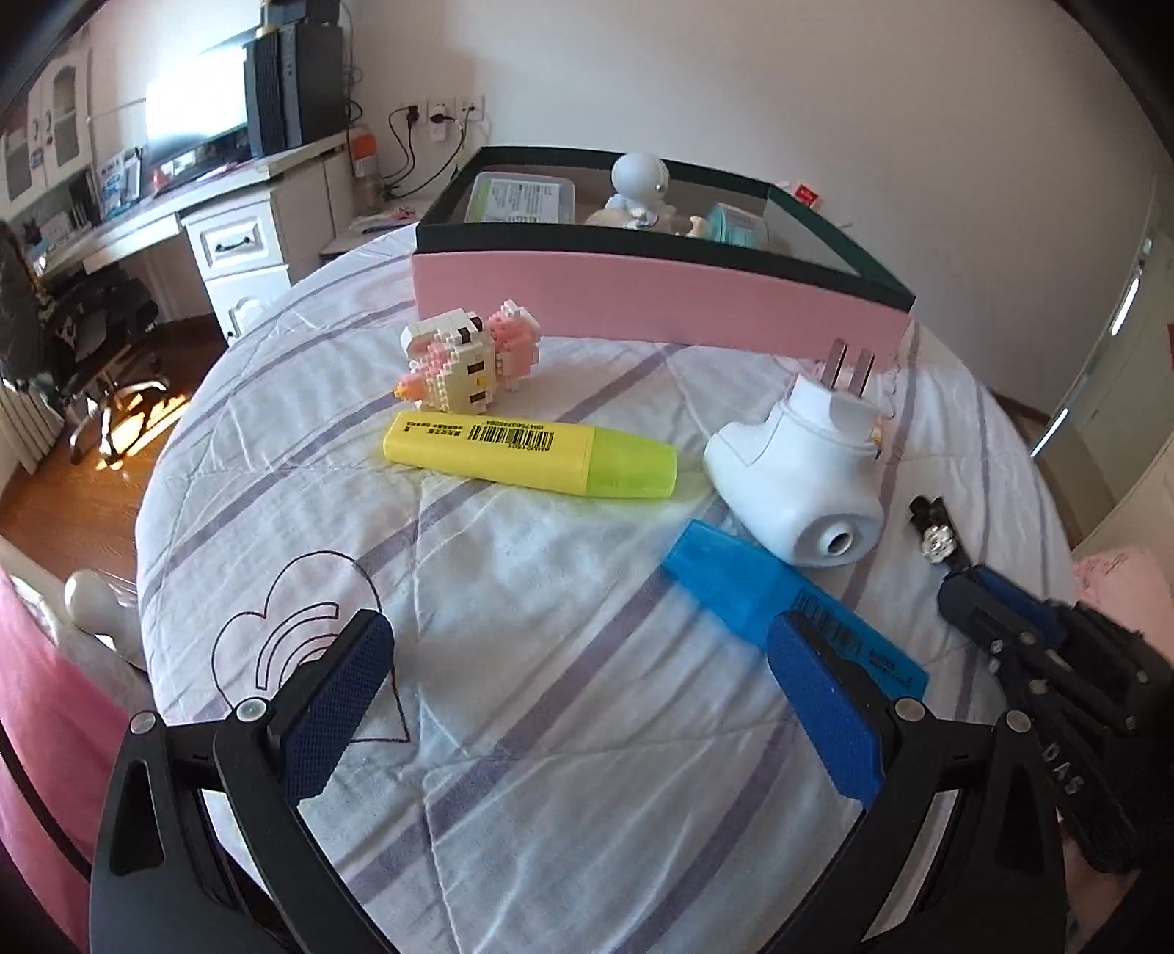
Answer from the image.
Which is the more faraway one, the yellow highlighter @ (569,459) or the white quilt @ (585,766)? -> The yellow highlighter is further away.
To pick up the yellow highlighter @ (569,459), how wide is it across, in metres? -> I'd put it at 0.023 metres.
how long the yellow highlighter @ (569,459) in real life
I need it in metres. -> Approximately 0.102 metres.
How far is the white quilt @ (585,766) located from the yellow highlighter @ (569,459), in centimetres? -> Close to 9.1 centimetres.
